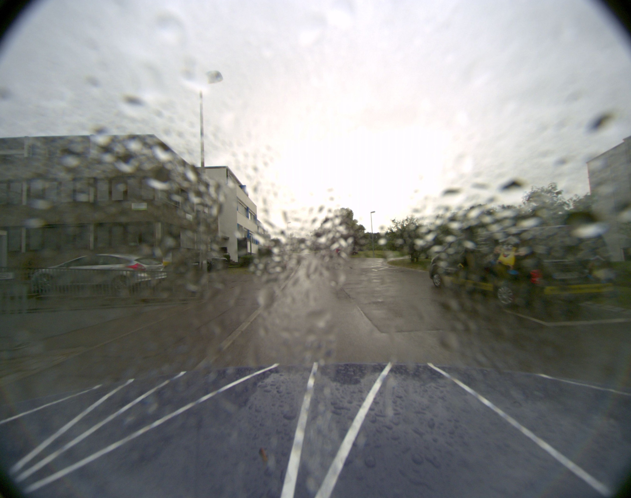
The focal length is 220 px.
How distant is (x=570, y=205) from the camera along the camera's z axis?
720cm

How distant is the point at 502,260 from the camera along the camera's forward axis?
205 inches

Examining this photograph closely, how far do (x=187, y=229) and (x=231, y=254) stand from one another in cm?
724

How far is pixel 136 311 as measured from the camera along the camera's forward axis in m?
6.84

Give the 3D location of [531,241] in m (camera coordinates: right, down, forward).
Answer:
(4.53, -0.20, 4.67)

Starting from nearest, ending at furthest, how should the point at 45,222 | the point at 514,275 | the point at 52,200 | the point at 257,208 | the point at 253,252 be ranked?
the point at 514,275
the point at 45,222
the point at 52,200
the point at 253,252
the point at 257,208

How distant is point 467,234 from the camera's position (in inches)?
416

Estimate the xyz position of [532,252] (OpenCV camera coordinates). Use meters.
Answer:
(4.43, 0.01, 4.56)

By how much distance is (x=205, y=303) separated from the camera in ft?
23.9

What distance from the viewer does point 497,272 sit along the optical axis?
5.31 metres

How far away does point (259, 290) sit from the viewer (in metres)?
9.57

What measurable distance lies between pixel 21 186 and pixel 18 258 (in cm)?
547

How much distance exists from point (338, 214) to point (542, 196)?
3671 cm

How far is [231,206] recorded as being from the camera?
25.8 m

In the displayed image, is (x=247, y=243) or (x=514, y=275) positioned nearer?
(x=514, y=275)

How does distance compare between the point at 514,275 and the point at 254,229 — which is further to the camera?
the point at 254,229

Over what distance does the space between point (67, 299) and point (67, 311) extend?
14.1 inches

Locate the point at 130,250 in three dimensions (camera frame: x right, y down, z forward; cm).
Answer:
(-1270, -9, 1509)

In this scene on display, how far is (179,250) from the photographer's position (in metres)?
17.5

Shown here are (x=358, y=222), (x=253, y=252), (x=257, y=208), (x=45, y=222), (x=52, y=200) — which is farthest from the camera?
(x=358, y=222)

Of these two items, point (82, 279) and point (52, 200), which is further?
point (52, 200)

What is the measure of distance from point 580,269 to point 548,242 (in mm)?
765

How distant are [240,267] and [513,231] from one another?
65.1 feet
